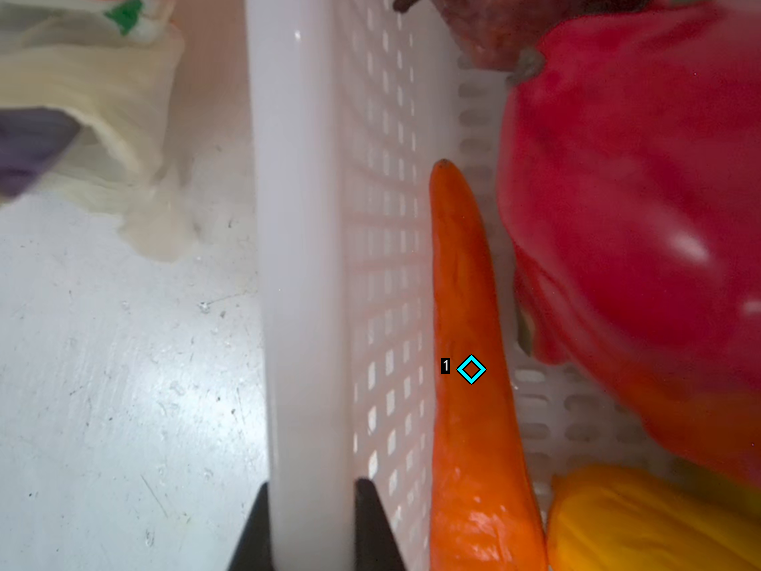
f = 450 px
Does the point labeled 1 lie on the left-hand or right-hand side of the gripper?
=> The point labeled 1 is positioned to the gripper's right.
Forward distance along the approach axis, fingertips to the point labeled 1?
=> The approach-axis offset between the TCP and the point labeled 1 is 0.041 m.
